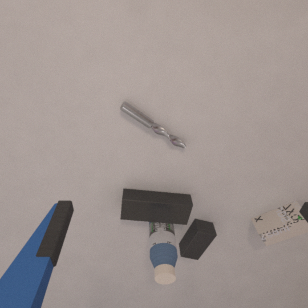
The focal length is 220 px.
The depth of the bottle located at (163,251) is 0.33 metres.
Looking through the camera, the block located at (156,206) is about 0.35 metres away.
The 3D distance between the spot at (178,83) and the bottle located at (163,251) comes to 0.24 metres.
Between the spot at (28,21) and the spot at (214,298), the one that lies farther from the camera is the spot at (214,298).
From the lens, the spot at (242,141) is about 0.32 metres away.
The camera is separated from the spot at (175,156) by 0.33 metres.
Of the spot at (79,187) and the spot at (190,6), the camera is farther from the spot at (79,187).
